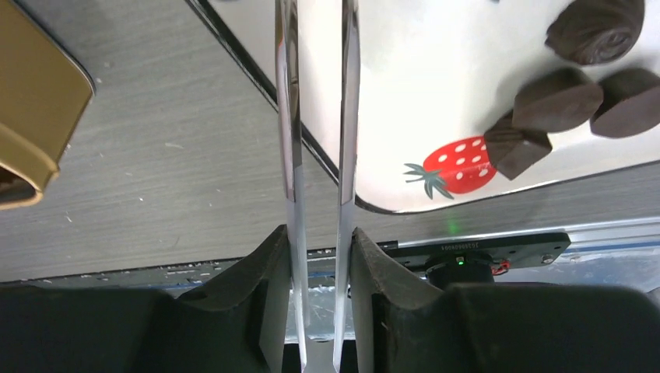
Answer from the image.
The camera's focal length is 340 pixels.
- In a Cartesian frame with y pointing up over the image, would subtracting the y of the printed strawberry seen at [457, 171] from the y of the chocolate seen at [595, 31] give a positive or negative number?
- positive
- Excluding the object nearer the left edge of the view, which one remains, the chocolate seen at [595, 31] or the printed strawberry seen at [457, 171]?
- the chocolate
- To touch the printed strawberry seen at [457, 171] and then the chocolate seen at [595, 31], should the gripper travel to the right or left?
- right
- Would the printed strawberry seen at [457, 171] need a longer hook than the chocolate seen at [595, 31] to pull it in to the camera?
- yes
